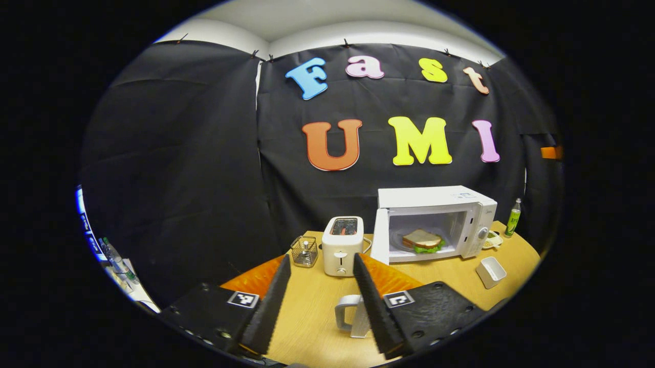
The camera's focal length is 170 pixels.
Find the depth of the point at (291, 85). around 0.759 meters
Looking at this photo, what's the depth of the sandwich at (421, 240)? around 0.440 meters
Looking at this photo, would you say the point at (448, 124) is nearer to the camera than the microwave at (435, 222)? no
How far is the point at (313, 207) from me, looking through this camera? around 0.812 meters
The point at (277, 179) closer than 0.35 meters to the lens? no
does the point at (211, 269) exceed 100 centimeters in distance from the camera no
